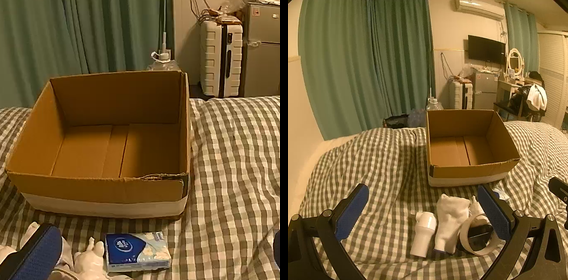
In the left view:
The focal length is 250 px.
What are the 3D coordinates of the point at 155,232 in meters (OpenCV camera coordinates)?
(0.017, 0.112, 0.296)

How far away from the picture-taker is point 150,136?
423 mm

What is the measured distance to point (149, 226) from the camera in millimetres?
317

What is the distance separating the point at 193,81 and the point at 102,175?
1611mm

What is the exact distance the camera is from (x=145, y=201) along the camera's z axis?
0.918ft

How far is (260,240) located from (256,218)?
1.23 inches

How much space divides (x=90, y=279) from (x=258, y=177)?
0.850 ft

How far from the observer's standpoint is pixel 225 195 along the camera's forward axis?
325 mm

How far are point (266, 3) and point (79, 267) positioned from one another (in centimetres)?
156.9

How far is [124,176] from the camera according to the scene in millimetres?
373

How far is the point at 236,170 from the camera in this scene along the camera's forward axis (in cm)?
34.6

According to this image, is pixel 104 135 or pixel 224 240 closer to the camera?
pixel 224 240

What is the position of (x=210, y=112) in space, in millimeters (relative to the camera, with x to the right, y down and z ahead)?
(120, -48, 424)

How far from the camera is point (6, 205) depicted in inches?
13.51

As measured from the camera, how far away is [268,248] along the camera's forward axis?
0.248 m

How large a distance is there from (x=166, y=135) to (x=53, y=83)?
0.678 feet

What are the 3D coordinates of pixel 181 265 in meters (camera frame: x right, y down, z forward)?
(0.045, 0.144, 0.265)

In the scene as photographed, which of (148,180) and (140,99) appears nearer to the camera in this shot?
(148,180)

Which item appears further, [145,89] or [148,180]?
[145,89]

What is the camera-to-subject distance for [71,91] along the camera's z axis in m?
0.400
